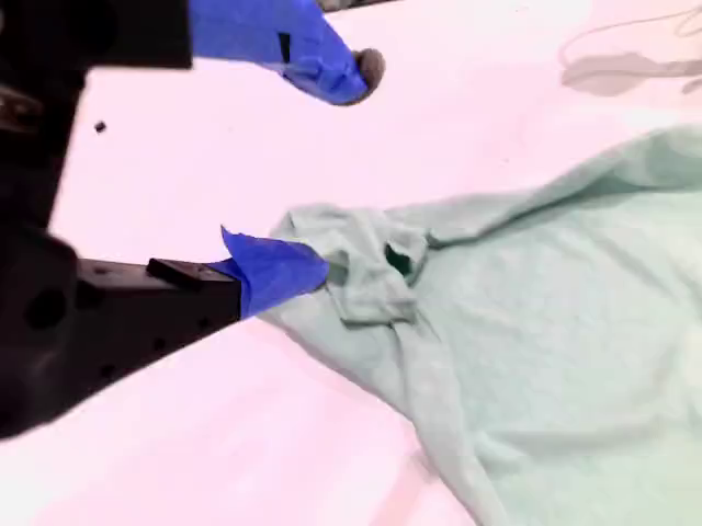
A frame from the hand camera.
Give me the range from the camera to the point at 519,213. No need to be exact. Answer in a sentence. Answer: The point at 519,213 appears at a camera distance of 8 in.
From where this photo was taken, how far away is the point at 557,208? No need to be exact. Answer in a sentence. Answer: The point at 557,208 is at a depth of 8 in.
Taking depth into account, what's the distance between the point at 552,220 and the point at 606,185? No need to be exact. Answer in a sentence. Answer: The direct distance between the point at 552,220 and the point at 606,185 works out to 1 in.
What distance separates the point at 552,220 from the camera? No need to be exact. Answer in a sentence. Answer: The distance between the lens and the point at 552,220 is 8 in.
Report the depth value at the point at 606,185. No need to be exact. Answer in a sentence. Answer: Seen from the camera, the point at 606,185 lies at a depth of 8 in.
